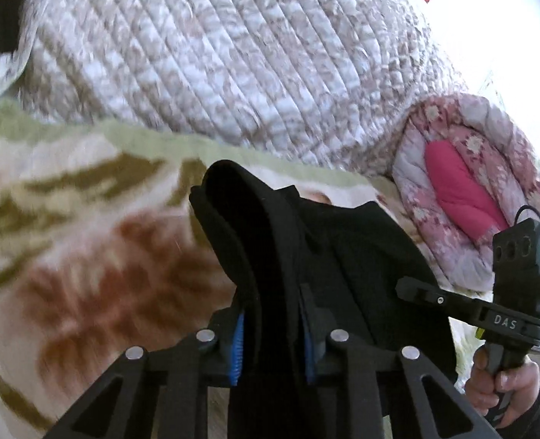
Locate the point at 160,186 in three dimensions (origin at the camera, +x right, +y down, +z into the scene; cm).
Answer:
(-12.8, -4.0, 25.5)

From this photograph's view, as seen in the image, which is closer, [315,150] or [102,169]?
[102,169]

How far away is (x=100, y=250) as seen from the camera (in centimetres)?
17.5

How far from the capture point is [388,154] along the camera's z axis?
0.552m

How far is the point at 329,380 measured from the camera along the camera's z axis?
6.0 cm

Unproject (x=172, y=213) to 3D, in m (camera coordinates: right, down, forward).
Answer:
(-0.104, -0.007, 0.237)

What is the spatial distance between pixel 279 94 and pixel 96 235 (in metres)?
0.350

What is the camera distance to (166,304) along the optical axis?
167 mm

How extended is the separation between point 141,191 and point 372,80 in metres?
0.462

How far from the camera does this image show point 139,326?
144mm

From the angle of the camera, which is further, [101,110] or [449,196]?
[449,196]

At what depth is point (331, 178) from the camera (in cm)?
45.5

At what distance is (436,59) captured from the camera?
0.372 metres

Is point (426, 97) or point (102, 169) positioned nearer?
point (102, 169)

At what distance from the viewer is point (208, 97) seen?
1.105ft

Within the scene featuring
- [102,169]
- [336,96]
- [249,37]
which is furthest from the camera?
[336,96]

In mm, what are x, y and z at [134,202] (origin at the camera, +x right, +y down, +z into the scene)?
(-148, -19, 228)

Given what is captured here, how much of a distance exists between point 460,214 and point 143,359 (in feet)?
1.902

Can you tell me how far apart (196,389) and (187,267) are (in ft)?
0.529

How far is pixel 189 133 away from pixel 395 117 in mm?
454

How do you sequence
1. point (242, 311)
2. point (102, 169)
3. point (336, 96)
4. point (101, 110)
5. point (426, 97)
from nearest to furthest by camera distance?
1. point (242, 311)
2. point (102, 169)
3. point (101, 110)
4. point (336, 96)
5. point (426, 97)

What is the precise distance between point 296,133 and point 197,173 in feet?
0.741

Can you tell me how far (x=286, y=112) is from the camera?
39.0cm
